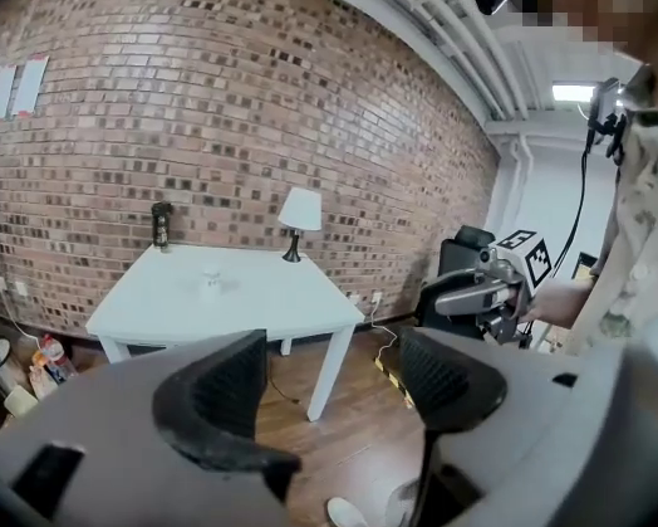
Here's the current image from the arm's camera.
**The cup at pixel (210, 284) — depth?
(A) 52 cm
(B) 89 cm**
(A)

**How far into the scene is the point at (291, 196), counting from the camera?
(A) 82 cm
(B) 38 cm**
(A)

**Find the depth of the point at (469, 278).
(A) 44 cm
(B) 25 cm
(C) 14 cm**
(B)

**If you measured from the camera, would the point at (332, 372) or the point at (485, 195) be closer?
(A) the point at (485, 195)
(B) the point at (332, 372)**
(B)

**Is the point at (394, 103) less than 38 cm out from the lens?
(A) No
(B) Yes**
(A)

